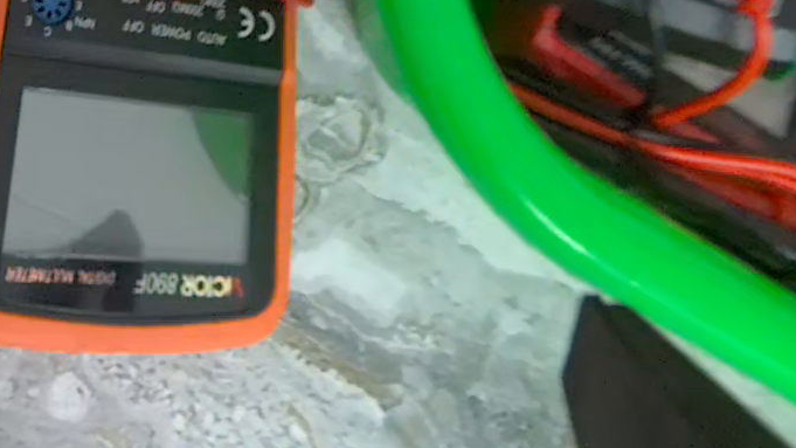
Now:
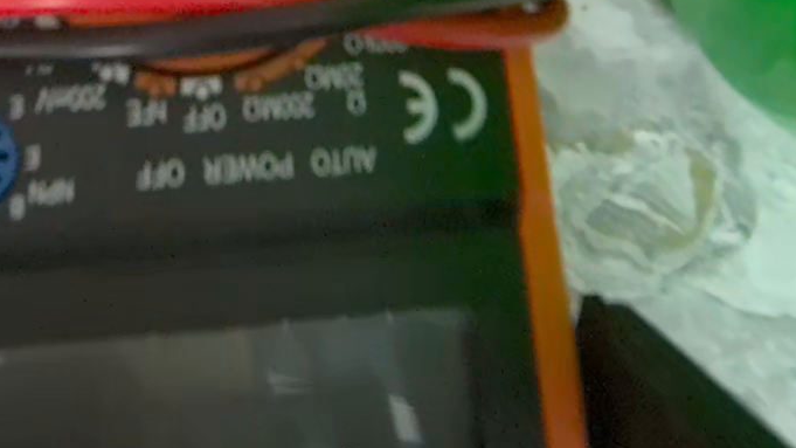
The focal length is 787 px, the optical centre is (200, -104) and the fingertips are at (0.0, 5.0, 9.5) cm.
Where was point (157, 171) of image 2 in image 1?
[131, 24]
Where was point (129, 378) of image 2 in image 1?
[104, 115]
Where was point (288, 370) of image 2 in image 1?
[175, 127]
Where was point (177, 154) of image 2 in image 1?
[141, 19]
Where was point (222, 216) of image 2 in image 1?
[156, 50]
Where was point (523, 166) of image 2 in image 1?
[284, 59]
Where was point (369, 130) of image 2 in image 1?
[224, 28]
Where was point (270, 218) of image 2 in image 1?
[177, 57]
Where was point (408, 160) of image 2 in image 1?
[238, 44]
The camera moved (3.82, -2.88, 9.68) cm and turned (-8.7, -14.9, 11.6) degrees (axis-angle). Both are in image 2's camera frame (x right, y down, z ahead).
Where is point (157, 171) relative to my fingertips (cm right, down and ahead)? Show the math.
Same point in image 1: (131, 24)
Lens distortion: small
With the camera's turn undone = (131, 24) rotated by (8.7, 14.9, -11.6) degrees = (351, -105)
Shift in y = -105 - 171 = -276 px
Pixels from centre = -105 - (-104) = -1 px
Depth = (focal length × move down - pixels from centre × move ahead) / shift = (787 × (-2.88) - (-1) × 9.68) / (-276) = (-2266.56 - (-9.68)) / (-276) = -2256.88 / (-276) = 8.2 cm
Right of the camera ≈ -0.4 cm
Down from the camera ≈ 2.7 cm
From the fingertips = (right, down, depth) - fingertips = (-0.4, 2.7, 8.2) - (0.0, 5.0, 9.5) = (-0.4, -2.3, -1.3) cm
Between the fingers? no
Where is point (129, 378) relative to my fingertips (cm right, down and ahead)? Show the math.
Same point in image 1: (104, 115)
Lens distortion: small
With the camera's turn undone = (104, 115) rotated by (8.7, 14.9, -11.6) degrees = (342, -14)
Shift in y = -14 - 378 = -392 px
Pixels from centre = -14 - (-104) = 90 px
Depth = (focal length × move down - pixels from centre × move ahead) / shift = (787 × (-2.88) - 90 × 9.68) / (-392) = (-2266.56 - 871.2) / (-392) = -3137.76 / (-392) = 8.0 cm
Right of the camera ≈ -0.7 cm
Down from the camera ≈ 4.6 cm
From the fingertips = (right, down, depth) - fingertips = (-0.7, 4.6, 8.0) - (0.0, 5.0, 9.5) = (-0.7, -0.4, -1.5) cm
Between the fingers? maybe
